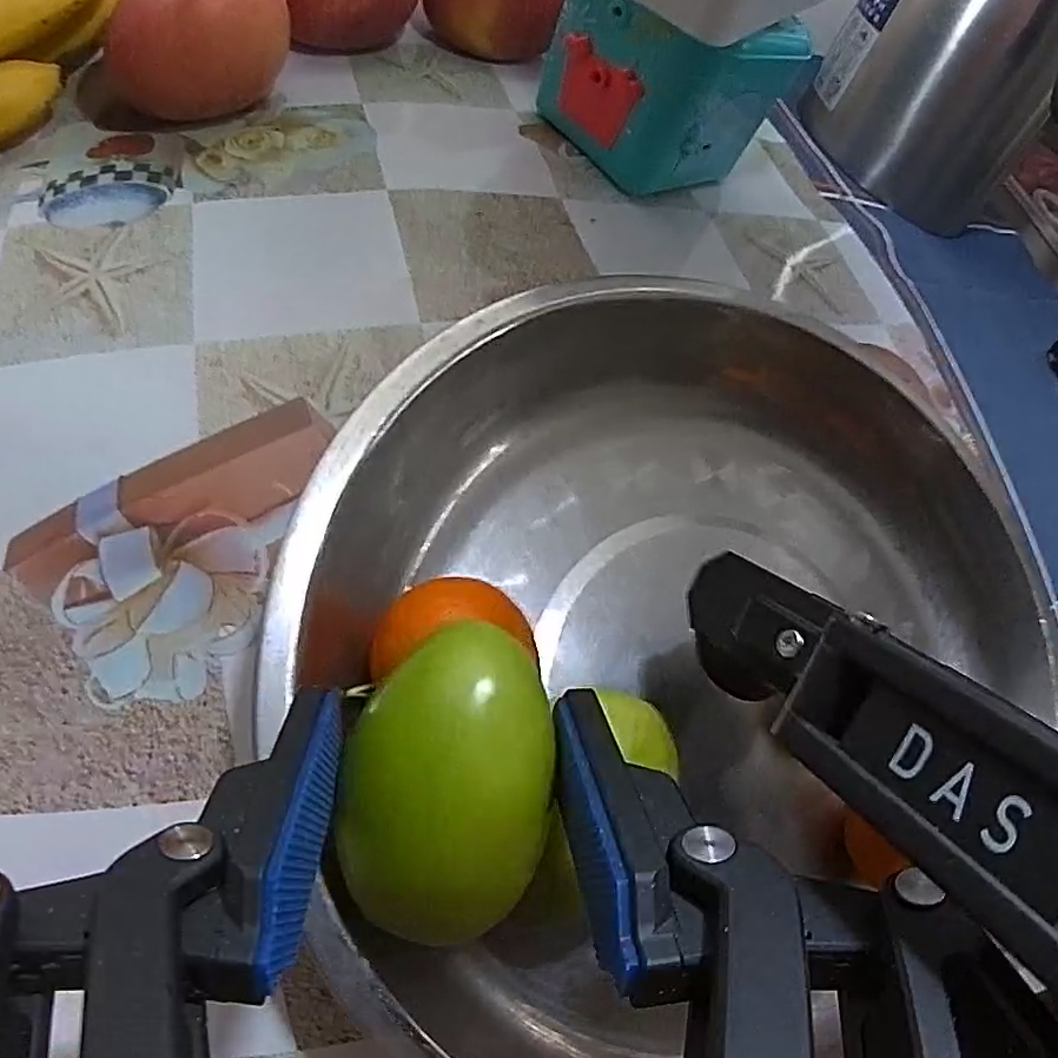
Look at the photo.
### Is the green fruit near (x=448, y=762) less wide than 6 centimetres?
Yes.

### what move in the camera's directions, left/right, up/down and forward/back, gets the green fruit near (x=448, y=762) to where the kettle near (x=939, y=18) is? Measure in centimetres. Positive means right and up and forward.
[24.8, 28.2, 12.9]

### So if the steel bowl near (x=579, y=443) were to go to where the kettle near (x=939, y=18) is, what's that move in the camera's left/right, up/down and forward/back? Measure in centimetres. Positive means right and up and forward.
[21.0, 22.7, 3.1]

